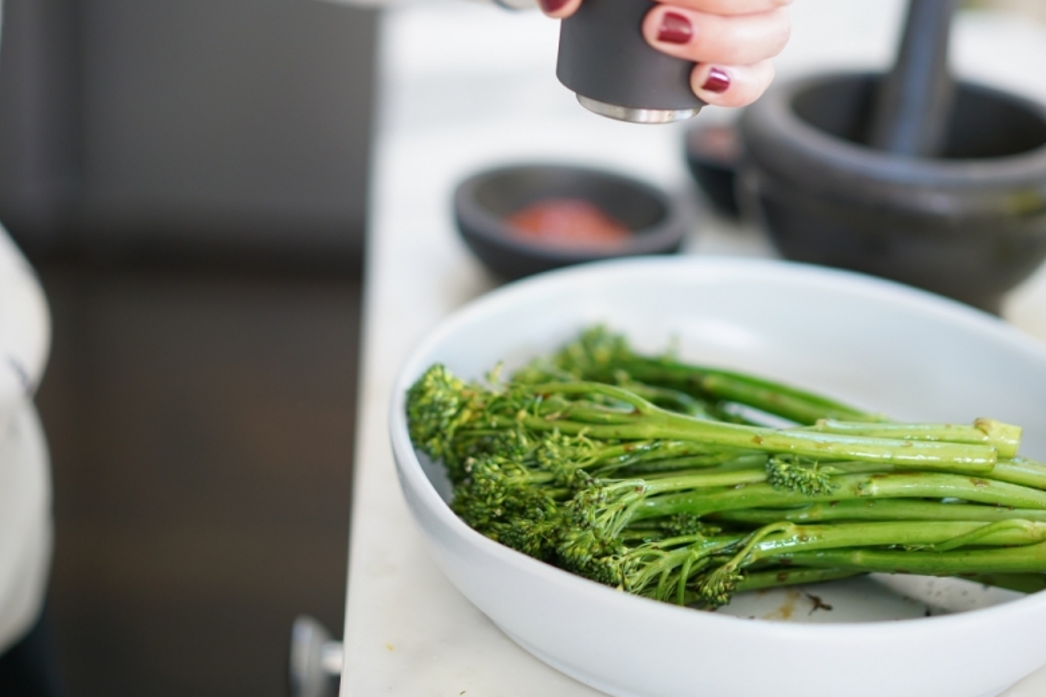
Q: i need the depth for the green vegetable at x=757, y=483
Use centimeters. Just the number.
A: 50.5
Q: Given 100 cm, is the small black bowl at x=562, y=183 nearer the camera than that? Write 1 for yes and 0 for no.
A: 1
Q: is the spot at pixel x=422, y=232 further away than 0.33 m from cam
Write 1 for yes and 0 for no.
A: 1
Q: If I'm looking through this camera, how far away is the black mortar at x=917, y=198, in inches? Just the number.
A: 24.5
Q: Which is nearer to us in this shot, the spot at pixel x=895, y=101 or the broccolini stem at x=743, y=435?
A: broccolini stem at x=743, y=435
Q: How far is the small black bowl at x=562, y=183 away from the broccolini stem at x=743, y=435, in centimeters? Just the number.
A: 25.6
